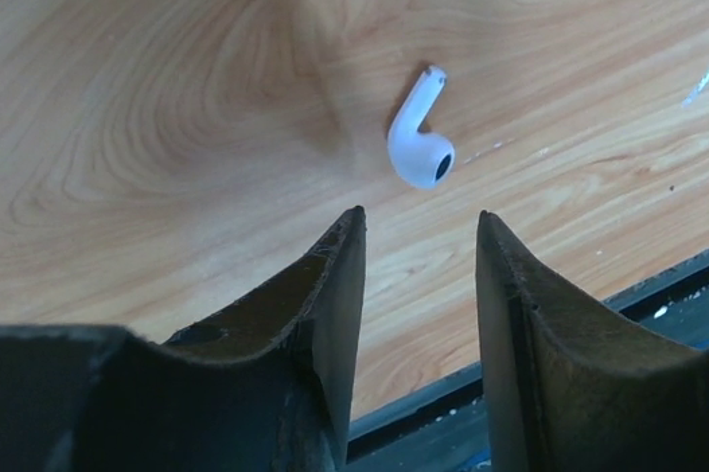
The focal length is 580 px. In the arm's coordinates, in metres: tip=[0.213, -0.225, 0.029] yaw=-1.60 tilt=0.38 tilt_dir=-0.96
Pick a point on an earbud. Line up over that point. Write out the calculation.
Earbud: at (421, 151)
Spot straight below the gripper: (397, 171)
Error right in the image ≈ 0.004 m
Error up in the image ≈ 0.015 m
Image right, in the arm's axes = (cos(yaw), sin(yaw)) = (cos(-1.60), sin(-1.60)) = (-0.029, -1.000)
Image up, in the arm's axes = (-sin(yaw), cos(yaw)) = (1.000, -0.029)
Move = error right · image right + error up · image up = 0.004 · (-0.029, -1.000) + 0.015 · (1.000, -0.029) = (0.015, -0.004) m
Target = tip + move = (0.213, -0.225) + (0.015, -0.004) = (0.228, -0.229) m
Length of the move = √(0.015² + (-0.004)²) = 0.016 m
Lined up already (within 0.02 m)? 0.016 < 0.02, so yes
